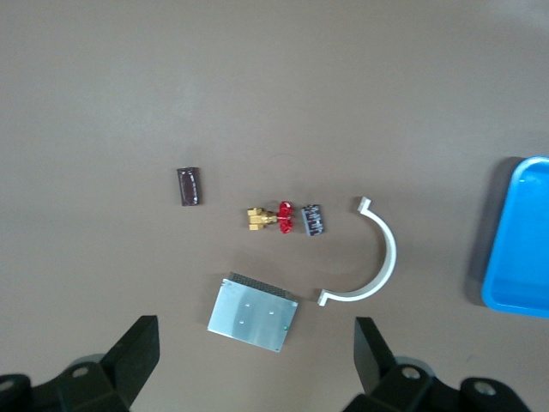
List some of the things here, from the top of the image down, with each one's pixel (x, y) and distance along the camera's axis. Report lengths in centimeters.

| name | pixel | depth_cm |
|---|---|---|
| black terminal block | [189, 180] | 53.9 |
| black terminal block | [313, 221] | 53.9 |
| blue plastic tray | [516, 281] | 58.0 |
| white curved handle | [379, 281] | 56.2 |
| silver metal box | [246, 310] | 55.4 |

